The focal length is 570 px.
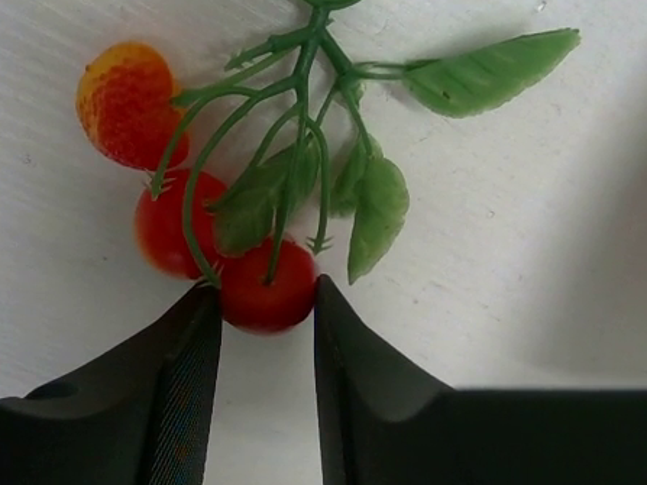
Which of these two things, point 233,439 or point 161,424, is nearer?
point 161,424

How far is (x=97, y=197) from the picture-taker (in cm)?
12.8

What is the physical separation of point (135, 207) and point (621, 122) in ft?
0.384

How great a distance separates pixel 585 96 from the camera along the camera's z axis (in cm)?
13.2

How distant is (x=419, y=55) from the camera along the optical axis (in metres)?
0.121

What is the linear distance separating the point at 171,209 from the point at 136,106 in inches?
0.96

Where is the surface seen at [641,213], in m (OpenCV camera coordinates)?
(0.084, -0.008, 0.153)

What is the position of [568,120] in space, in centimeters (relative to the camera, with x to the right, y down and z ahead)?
(5.7, -2.9, 13.4)

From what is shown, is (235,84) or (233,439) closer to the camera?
(235,84)

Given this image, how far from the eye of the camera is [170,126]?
113 millimetres

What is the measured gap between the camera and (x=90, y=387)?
0.074 metres

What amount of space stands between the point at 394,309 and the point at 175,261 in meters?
0.063

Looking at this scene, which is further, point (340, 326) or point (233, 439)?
point (233, 439)

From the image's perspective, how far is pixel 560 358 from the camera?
0.180 metres

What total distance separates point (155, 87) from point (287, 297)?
0.179ft

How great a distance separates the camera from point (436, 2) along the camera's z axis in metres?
0.115

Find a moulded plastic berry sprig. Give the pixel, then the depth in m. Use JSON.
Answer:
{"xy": [258, 209], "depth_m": 0.126}

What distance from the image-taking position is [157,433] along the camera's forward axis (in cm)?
7.2
